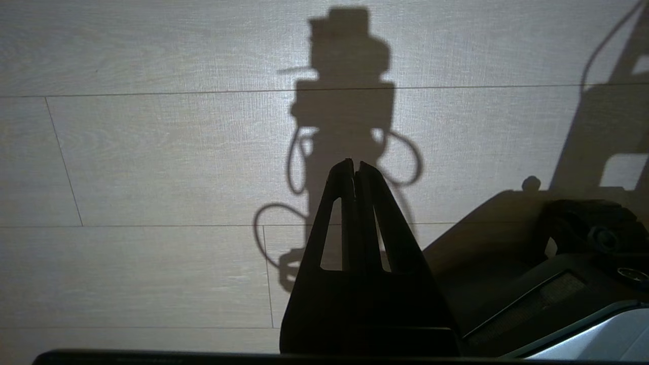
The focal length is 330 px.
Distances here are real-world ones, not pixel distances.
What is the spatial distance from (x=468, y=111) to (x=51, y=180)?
612mm

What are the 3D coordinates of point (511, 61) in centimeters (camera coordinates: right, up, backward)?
(23.8, 16.0, -42.1)

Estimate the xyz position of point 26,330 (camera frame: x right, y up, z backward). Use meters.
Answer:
(-0.541, -0.261, -0.594)

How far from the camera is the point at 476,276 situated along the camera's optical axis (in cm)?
48.2

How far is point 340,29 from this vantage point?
16.29 inches

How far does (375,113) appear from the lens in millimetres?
447

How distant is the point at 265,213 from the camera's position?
497 mm

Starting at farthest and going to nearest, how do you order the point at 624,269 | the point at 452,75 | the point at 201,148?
the point at 201,148 > the point at 452,75 > the point at 624,269

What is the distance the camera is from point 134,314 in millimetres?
571

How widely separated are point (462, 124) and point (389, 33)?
0.155 metres

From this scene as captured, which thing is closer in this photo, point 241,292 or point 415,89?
point 415,89

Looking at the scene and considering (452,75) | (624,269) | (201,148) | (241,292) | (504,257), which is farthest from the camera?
(241,292)

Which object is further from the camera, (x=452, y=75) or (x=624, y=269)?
(x=452, y=75)

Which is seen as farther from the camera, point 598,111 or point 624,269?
point 598,111

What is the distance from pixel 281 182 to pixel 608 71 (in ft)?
1.486

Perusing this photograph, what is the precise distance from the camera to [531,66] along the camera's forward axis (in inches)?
16.64

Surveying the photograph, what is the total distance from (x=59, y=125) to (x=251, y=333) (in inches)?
17.19

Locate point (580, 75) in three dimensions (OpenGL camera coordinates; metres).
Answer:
(0.328, 0.143, -0.425)

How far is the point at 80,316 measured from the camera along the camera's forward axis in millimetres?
577

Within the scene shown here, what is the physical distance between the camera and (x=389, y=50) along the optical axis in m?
0.421

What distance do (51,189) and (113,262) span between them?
0.143m

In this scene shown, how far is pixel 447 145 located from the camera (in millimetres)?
458

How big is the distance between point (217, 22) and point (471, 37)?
0.319 meters
